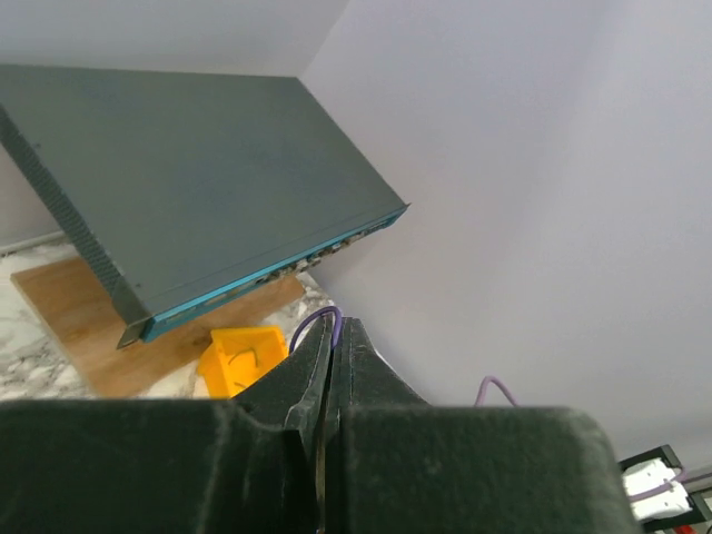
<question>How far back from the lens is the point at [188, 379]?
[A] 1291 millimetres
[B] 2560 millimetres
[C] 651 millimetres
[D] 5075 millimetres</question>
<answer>C</answer>
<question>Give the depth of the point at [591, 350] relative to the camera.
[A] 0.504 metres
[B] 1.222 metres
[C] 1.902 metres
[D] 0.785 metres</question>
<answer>D</answer>
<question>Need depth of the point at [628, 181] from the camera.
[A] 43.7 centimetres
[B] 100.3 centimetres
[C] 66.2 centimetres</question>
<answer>C</answer>
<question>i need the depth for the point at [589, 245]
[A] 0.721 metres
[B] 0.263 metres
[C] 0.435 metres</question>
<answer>A</answer>
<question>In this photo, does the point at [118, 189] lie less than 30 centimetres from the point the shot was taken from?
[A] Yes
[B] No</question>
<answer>B</answer>
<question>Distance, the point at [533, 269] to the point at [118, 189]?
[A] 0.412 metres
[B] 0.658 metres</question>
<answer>B</answer>
